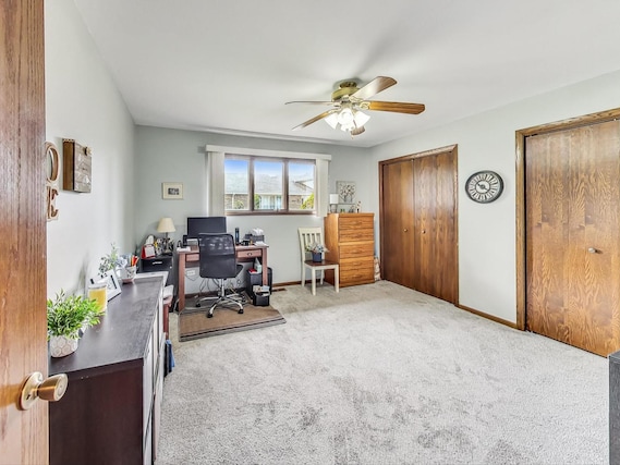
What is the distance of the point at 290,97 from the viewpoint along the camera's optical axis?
3036 millimetres

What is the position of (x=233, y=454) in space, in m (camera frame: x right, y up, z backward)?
(-0.42, -1.21, -1.58)

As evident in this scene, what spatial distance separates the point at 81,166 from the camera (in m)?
1.59

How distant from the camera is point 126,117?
10.6ft

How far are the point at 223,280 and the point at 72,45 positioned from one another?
290 centimetres

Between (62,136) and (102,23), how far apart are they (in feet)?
3.02

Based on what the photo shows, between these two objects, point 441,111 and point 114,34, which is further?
point 441,111

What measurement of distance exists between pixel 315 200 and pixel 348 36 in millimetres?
3139

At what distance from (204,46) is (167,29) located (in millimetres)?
260

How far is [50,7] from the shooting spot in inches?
50.5

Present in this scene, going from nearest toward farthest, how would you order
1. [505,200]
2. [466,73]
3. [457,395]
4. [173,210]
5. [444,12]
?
[444,12] → [457,395] → [466,73] → [505,200] → [173,210]

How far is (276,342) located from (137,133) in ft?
10.9

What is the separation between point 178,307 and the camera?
3.73 metres

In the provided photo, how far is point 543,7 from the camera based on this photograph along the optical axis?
178cm

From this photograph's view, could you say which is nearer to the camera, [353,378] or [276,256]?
[353,378]

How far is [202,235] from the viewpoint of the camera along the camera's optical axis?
345 cm

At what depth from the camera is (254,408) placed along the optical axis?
1.94 m

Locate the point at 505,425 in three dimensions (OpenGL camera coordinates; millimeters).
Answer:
(1180, -1173, -1854)

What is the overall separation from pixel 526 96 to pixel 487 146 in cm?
60

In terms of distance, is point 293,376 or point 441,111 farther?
point 441,111

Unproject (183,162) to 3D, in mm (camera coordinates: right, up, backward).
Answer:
(-1826, 1003, -4162)

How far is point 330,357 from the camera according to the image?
2.63m

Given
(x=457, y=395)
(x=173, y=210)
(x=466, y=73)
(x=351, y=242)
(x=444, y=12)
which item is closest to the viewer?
(x=444, y=12)
